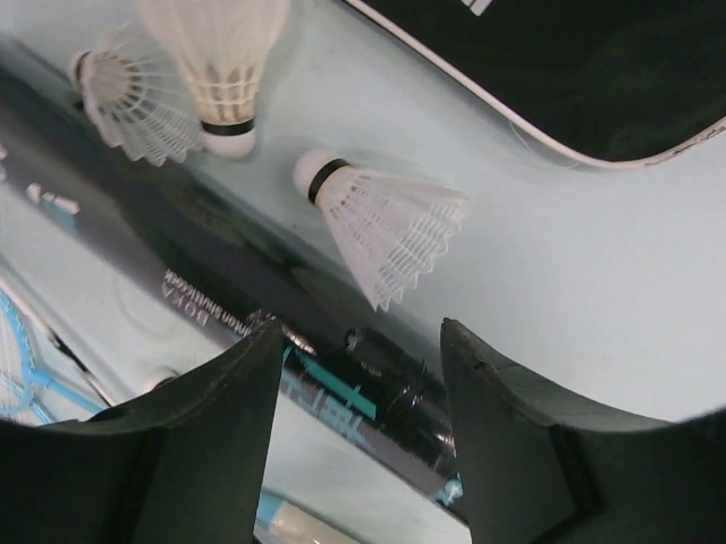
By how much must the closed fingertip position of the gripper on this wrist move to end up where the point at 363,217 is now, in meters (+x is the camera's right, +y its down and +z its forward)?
(0.000, -0.042, 0.039)

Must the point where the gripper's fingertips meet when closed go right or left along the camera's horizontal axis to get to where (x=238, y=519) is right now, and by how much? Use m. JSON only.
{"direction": "left", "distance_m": 0.026}

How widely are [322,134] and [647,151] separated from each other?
0.138m

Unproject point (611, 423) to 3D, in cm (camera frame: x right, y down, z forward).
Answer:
(3.5, 2.1, 6.3)

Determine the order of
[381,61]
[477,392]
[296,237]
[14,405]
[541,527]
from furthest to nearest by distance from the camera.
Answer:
[14,405] → [296,237] → [381,61] → [477,392] → [541,527]

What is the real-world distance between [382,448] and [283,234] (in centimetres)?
12.3

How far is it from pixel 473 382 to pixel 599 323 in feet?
0.441

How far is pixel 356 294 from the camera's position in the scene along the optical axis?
21.1 cm

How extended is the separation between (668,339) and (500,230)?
0.090m

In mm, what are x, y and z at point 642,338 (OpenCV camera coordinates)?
(128, 29, 204)

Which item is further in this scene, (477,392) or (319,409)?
(319,409)

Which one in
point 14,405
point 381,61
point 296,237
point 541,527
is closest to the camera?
point 541,527

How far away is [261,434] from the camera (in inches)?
4.53

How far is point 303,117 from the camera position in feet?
0.710

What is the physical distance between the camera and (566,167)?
18.5 centimetres

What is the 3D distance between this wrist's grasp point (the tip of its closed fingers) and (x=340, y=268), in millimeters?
87

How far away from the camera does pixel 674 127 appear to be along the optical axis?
147 millimetres

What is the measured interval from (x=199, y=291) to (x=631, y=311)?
0.645 ft

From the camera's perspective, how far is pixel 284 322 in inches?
7.72

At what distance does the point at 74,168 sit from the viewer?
203 mm

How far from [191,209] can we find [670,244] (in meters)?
0.211

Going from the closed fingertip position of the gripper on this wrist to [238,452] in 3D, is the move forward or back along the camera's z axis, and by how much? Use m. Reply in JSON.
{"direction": "back", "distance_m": 0.054}

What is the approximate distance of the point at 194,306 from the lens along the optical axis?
20.4 cm

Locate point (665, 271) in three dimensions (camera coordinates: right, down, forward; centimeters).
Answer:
(12.8, -0.2, 18.9)

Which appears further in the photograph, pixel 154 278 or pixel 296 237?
pixel 296 237

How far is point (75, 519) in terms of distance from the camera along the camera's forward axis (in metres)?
0.048

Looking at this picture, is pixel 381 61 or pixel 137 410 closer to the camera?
pixel 137 410
